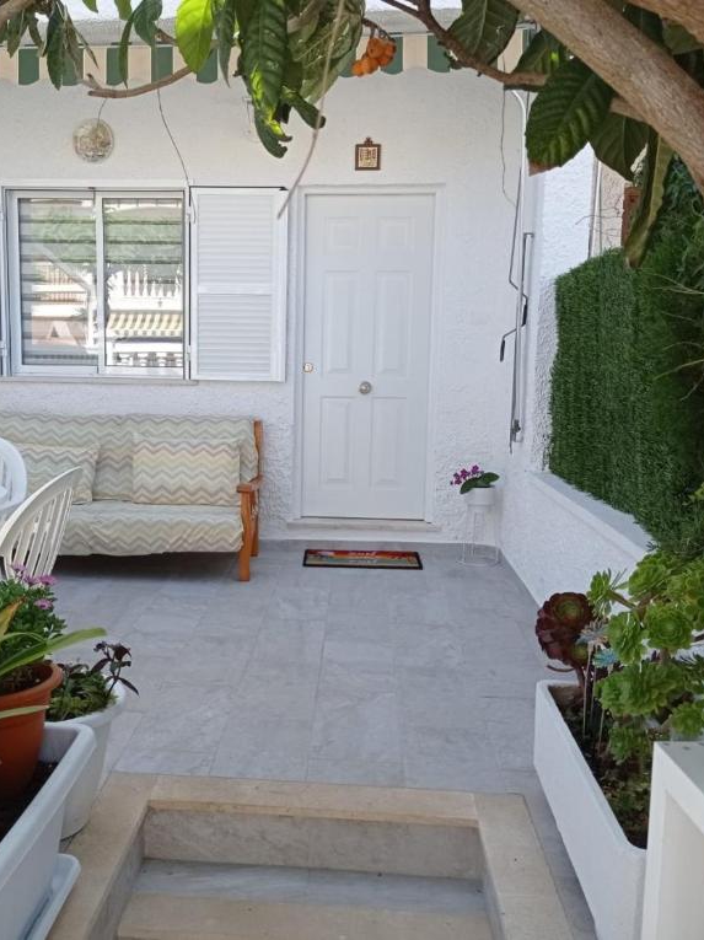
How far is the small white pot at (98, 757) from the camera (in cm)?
207.6
